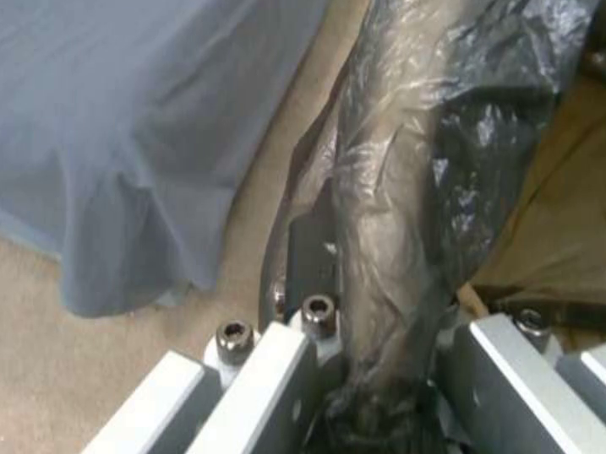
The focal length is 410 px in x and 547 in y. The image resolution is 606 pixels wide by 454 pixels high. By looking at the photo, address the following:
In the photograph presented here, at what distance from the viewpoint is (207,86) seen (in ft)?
1.45

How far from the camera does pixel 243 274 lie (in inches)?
24.01

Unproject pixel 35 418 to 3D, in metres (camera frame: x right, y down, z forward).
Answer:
(-0.342, 0.183, 0.530)

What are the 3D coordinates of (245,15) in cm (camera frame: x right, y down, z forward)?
(-6.8, -18.8, 48.7)

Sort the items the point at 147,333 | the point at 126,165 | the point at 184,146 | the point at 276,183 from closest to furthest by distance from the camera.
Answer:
the point at 126,165 → the point at 184,146 → the point at 147,333 → the point at 276,183

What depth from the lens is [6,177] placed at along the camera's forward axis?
378mm

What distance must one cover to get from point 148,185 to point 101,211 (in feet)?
0.15

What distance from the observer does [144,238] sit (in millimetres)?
403

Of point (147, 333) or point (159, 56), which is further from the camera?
point (147, 333)

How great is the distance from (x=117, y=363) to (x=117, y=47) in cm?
32.1

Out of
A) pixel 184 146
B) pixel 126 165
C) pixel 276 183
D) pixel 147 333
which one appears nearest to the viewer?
pixel 126 165

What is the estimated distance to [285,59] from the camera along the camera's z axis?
621 millimetres

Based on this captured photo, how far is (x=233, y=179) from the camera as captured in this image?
1.718 feet

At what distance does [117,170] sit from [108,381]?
0.28 metres

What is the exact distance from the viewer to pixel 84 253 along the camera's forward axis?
38.3cm

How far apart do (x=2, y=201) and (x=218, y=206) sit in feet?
0.69

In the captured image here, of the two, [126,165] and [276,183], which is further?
[276,183]

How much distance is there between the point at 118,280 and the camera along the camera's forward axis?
413 millimetres

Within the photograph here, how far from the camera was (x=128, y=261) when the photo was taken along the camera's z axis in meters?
0.41

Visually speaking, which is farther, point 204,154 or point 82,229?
point 204,154

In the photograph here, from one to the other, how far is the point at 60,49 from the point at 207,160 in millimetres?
164

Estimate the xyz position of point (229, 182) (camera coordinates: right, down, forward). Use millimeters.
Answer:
(-91, -41, 513)

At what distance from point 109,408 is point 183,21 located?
37.0 centimetres
